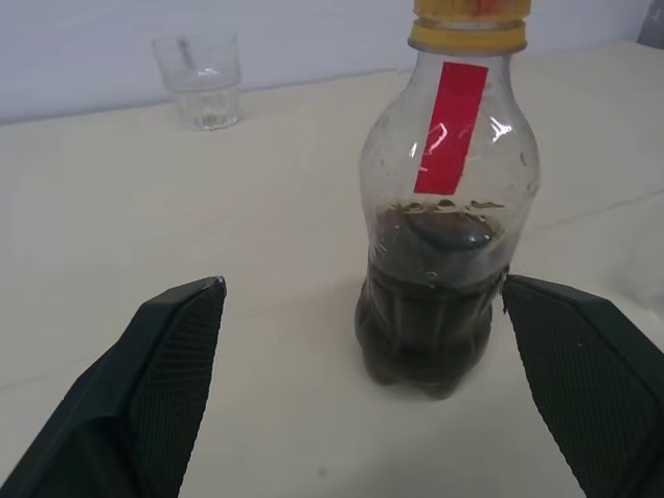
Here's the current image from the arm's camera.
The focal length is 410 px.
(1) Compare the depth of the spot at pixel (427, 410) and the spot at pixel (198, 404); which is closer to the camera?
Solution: the spot at pixel (198, 404)
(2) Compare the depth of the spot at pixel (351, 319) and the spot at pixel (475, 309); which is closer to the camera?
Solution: the spot at pixel (475, 309)
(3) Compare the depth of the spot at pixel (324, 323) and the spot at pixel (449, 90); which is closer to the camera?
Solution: the spot at pixel (449, 90)
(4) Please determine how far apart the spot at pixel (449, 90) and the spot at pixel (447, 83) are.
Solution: 0.2cm
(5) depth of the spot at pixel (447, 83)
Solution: 11.6cm
